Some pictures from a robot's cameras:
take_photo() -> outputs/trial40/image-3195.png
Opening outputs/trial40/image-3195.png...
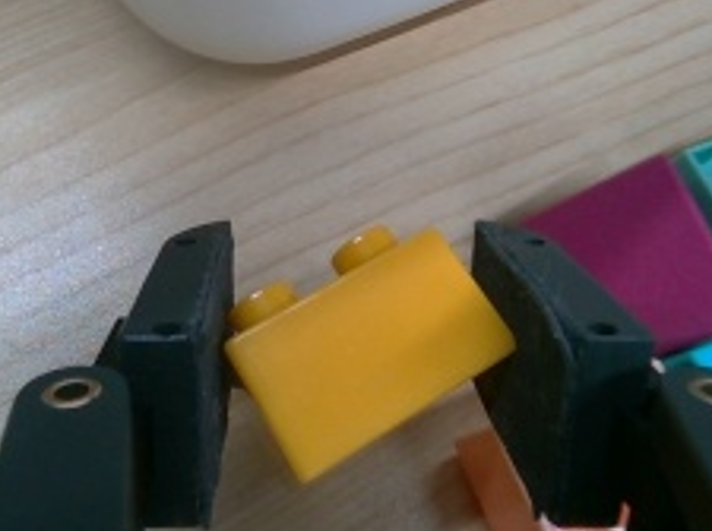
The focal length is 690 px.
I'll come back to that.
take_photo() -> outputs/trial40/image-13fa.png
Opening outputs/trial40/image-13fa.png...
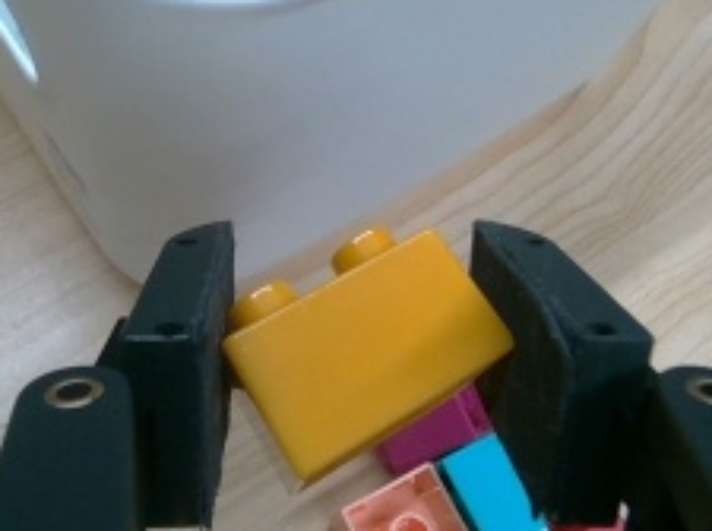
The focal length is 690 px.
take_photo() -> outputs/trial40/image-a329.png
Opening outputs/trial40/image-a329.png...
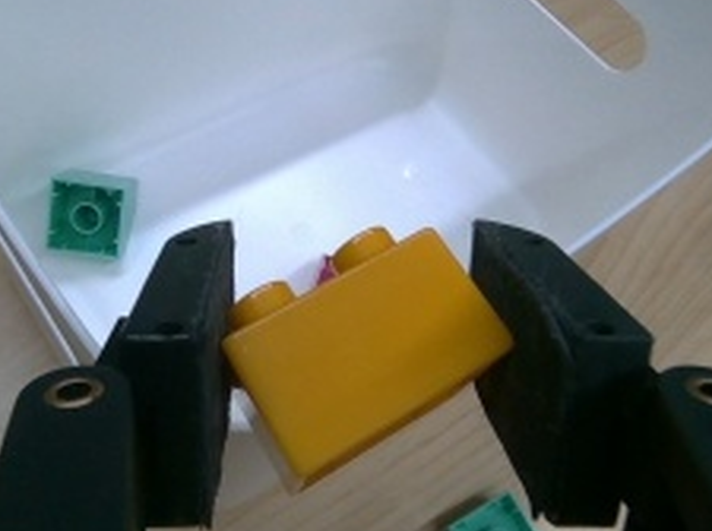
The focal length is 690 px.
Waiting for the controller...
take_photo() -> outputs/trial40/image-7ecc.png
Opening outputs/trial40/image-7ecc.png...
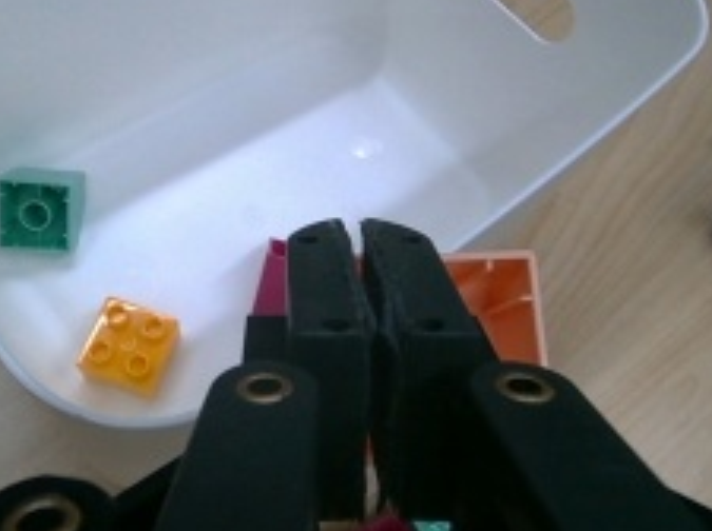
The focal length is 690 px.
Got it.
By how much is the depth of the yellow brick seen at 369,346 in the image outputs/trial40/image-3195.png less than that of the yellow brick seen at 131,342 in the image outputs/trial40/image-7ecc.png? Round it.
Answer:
8 inches.
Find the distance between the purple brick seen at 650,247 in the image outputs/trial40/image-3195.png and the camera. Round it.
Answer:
Roughly 5 inches.
